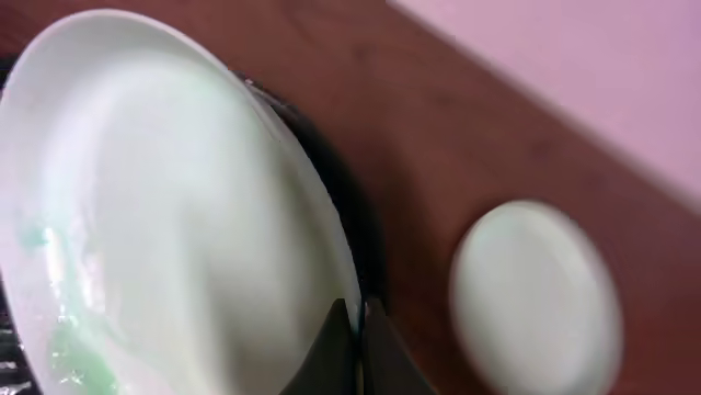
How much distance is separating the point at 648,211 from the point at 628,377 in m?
0.23

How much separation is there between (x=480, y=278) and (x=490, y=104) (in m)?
0.22

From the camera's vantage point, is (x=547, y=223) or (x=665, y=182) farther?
(x=665, y=182)

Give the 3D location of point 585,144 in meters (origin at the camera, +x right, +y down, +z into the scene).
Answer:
(0.318, -0.069, 0.471)

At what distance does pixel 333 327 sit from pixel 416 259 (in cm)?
25.9

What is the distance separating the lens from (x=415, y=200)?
346 millimetres

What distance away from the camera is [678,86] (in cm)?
38.9

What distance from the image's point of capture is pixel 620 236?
43.0 cm

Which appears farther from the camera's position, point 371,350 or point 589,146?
point 589,146

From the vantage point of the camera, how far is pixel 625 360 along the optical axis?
1.194ft

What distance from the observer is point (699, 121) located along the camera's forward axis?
414mm

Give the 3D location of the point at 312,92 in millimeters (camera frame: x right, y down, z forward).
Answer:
(-34, -101, 349)

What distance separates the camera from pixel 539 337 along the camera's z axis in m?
0.34

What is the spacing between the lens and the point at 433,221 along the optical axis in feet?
1.13

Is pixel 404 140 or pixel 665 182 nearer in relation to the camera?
pixel 404 140

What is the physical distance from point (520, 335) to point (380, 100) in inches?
10.50

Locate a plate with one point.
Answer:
[164,198]

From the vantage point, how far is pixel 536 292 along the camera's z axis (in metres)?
0.35
